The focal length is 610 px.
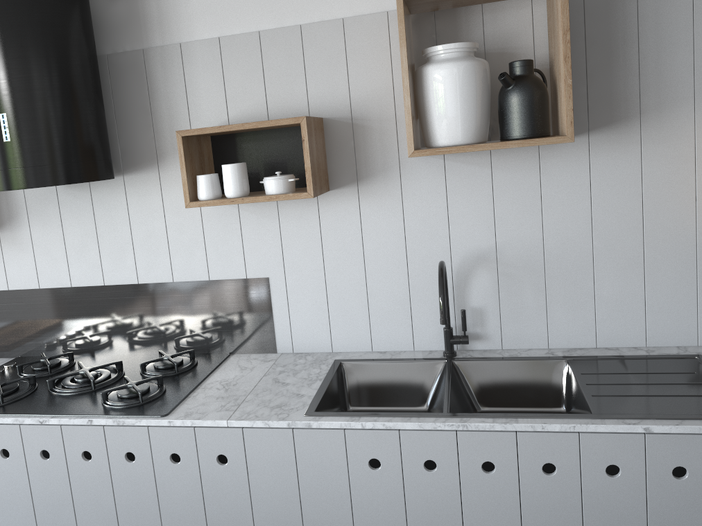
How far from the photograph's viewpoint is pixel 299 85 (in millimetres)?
2131

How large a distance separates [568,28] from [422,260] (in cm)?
87

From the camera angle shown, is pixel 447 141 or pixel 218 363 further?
pixel 218 363

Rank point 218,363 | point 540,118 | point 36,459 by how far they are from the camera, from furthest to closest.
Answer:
point 218,363 → point 36,459 → point 540,118

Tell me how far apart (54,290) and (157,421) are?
970 mm

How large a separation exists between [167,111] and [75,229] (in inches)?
24.7

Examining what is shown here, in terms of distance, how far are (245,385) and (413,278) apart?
2.27 ft

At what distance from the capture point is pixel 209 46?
2157 mm

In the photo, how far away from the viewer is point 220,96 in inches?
86.1

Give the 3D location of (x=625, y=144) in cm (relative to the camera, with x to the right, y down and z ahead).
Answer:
(87, -38, 199)

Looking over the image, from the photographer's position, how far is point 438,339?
223cm

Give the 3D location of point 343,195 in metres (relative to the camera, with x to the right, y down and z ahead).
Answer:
(-0.03, -0.24, 2.19)

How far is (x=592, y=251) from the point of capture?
6.82 feet

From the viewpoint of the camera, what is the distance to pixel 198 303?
7.78 feet

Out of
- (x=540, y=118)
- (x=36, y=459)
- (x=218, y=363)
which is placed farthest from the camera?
(x=218, y=363)

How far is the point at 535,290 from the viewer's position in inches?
84.1

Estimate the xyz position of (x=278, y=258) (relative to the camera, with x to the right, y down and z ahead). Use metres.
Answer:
(-0.27, -0.02, 2.28)

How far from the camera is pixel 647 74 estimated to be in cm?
194

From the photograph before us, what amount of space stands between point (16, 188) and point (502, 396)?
1746 mm

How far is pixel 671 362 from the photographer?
6.48ft

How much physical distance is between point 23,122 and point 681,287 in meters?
2.20

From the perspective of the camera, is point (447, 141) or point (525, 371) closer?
point (447, 141)

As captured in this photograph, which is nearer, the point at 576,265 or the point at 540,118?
the point at 540,118
